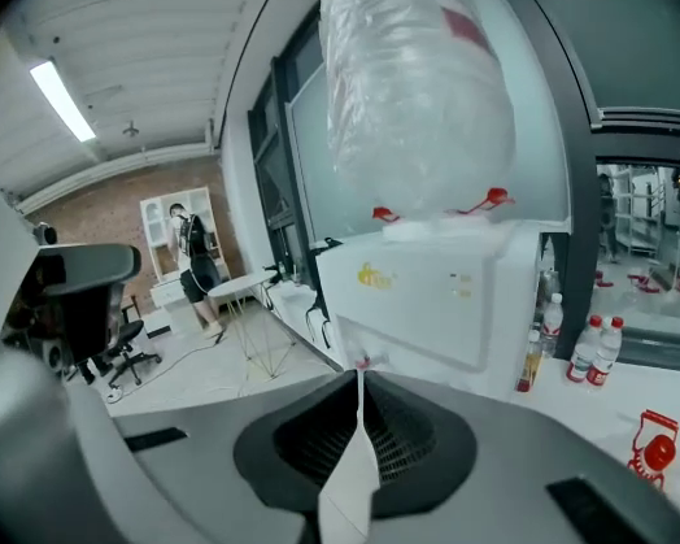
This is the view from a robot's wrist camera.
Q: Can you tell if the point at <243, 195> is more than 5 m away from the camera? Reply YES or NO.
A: NO
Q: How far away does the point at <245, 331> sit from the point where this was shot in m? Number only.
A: 2.20
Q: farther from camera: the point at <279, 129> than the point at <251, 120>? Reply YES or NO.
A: NO
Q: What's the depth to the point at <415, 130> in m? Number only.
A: 0.16
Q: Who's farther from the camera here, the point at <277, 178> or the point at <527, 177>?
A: point at <277, 178>
